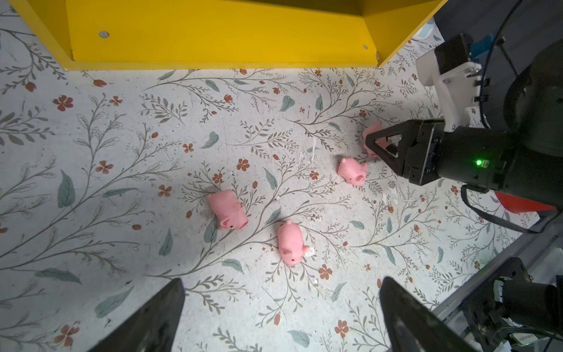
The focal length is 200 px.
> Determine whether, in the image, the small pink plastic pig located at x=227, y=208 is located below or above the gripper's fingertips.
above
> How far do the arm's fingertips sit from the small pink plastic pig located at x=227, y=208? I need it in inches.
about 5.1 inches
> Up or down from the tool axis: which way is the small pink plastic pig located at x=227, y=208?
down
